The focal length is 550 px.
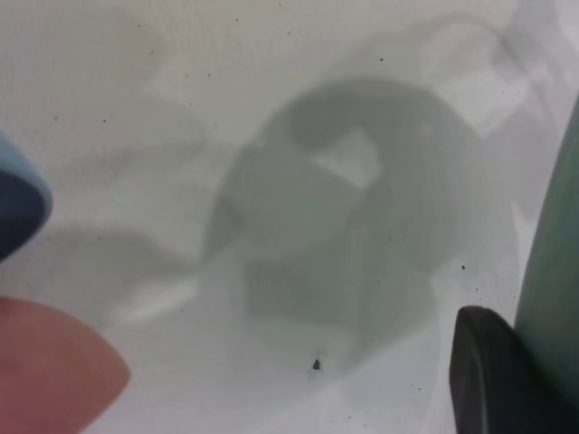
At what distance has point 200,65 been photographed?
0.793ft

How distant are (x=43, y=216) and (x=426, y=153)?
0.19m

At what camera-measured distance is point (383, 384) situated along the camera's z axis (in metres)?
0.27

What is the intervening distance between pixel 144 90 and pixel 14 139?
0.05 meters

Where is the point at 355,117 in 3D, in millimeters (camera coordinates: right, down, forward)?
(30, -53, 275)

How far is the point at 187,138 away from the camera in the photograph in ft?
0.78

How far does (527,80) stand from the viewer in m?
0.33

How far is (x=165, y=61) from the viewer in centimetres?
23.4

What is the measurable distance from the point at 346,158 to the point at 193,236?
87 mm

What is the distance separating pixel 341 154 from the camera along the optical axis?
0.27 meters

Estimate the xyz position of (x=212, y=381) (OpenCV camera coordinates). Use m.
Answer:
(-0.035, 0.066, 0.233)

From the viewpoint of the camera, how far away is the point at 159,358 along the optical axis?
22.4cm

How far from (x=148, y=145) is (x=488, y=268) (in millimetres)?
191

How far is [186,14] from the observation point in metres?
0.24

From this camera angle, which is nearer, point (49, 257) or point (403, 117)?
point (49, 257)

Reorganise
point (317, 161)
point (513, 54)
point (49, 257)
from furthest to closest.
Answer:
point (513, 54) → point (317, 161) → point (49, 257)

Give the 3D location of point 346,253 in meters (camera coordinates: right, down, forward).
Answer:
(0.025, 0.015, 0.267)

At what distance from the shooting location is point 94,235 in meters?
0.22

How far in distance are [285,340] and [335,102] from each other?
11.6 centimetres

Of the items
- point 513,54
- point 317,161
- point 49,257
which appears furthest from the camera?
point 513,54

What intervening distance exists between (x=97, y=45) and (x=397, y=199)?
0.510 feet

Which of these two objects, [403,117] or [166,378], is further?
[403,117]
